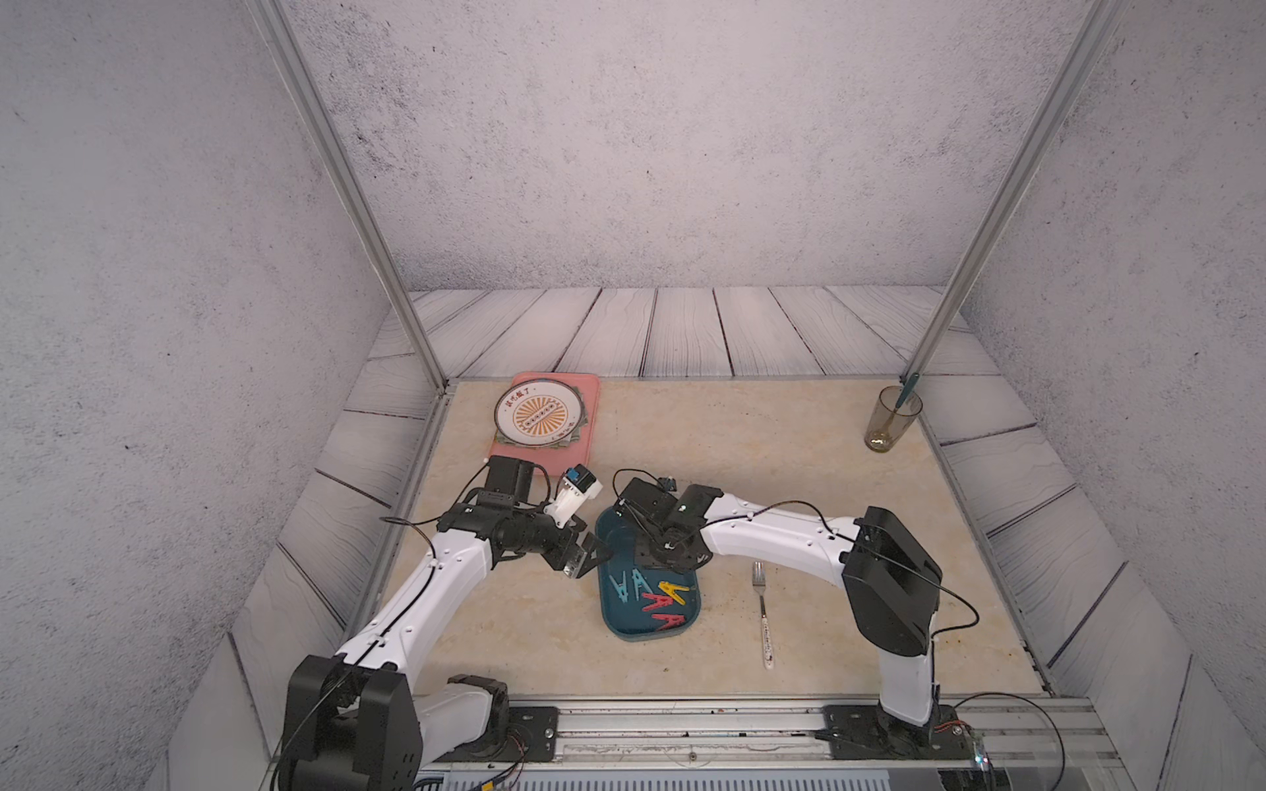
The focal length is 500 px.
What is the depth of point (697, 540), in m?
0.608
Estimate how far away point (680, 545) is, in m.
0.622
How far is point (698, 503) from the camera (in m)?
0.636
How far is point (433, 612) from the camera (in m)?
0.482
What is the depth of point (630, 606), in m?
0.876
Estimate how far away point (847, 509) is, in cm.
106.1
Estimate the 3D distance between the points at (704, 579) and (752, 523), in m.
0.382
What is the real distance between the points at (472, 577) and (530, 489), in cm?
18.0
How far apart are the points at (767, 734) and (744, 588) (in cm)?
22.4
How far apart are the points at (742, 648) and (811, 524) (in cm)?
39.6
